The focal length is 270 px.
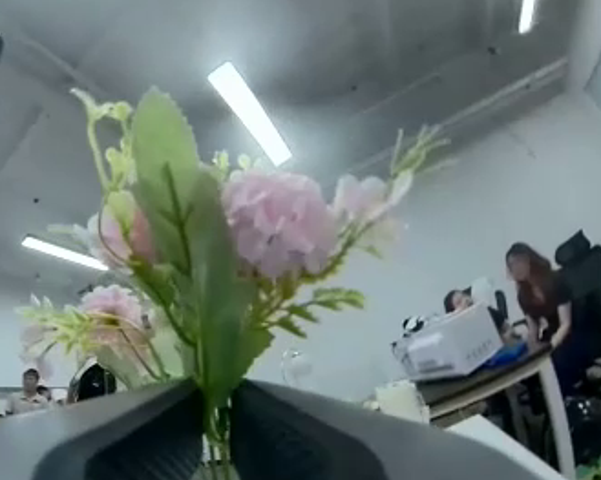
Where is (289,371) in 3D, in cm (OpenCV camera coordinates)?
(-3.5, 68.9, 138.3)

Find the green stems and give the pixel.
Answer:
(218, 477)

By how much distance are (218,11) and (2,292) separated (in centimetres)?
427.0

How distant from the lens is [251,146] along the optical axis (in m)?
3.296

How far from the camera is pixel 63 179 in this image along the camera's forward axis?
2.177 m

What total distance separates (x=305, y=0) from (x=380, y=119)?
185.1 centimetres

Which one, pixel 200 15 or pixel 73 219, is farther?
pixel 73 219

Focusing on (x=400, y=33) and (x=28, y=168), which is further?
(x=400, y=33)

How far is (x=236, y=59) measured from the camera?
230.5 centimetres

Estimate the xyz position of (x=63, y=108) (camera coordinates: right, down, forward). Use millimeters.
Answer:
(-1985, -1187, 1657)

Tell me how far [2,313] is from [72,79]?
10.345 ft

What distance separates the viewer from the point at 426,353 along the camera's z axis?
1215mm

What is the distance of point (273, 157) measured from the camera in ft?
8.113

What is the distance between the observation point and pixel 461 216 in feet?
10.172

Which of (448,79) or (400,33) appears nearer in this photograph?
(400,33)

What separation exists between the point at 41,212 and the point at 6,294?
1.405 meters

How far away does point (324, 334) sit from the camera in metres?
3.097

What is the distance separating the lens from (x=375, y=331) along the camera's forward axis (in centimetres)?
296.5
